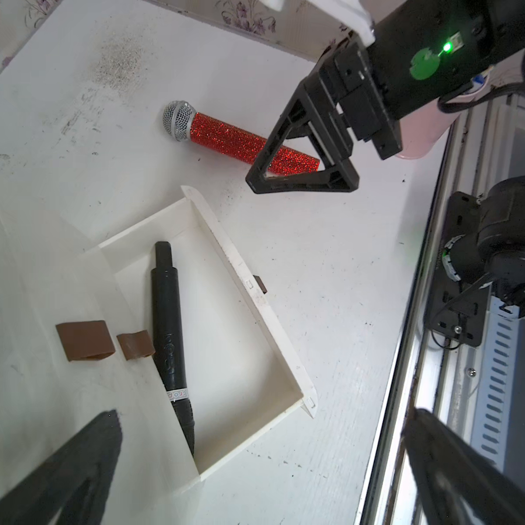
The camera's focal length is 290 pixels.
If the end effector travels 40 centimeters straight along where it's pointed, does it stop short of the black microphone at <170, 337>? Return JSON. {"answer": false}
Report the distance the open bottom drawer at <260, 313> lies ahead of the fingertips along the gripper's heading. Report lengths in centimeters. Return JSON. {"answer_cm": 18.8}
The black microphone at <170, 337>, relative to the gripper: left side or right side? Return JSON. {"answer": "left"}
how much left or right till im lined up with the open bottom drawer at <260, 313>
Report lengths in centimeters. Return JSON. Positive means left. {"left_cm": 0.4}
